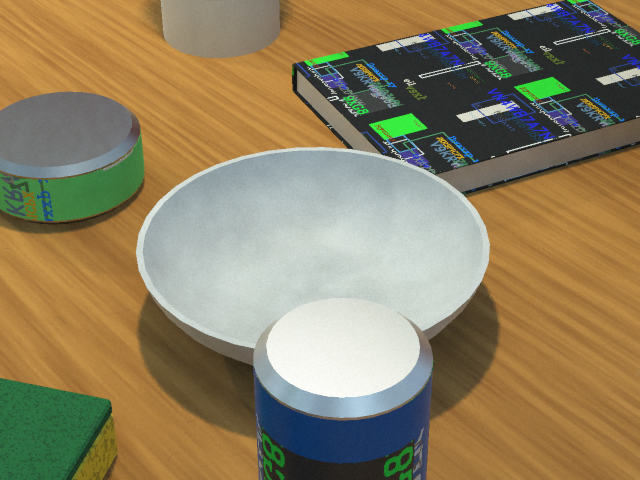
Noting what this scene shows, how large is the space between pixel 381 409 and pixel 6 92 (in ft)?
1.590

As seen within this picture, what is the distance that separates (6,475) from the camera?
1.575 feet

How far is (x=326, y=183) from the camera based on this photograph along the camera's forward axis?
2.134 feet

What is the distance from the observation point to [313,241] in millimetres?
642

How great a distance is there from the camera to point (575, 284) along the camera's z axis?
62.1cm

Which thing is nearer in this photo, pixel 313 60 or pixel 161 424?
pixel 161 424

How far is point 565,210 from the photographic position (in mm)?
672

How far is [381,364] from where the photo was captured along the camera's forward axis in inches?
14.62

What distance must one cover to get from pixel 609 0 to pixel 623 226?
27.0cm

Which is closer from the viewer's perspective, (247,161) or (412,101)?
(247,161)

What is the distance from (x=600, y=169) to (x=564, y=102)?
4.7 cm

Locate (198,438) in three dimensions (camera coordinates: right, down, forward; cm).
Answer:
(-5.1, 8.3, 53.7)

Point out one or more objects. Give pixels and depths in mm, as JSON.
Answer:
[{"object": "can", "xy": [68, 157], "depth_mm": 651}]

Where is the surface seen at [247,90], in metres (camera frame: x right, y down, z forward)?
(-0.044, -0.090, 0.778)

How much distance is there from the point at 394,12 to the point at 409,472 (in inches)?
20.83

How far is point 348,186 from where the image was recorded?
64.9 centimetres

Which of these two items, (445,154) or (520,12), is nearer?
(445,154)

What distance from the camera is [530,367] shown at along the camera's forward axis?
0.572m
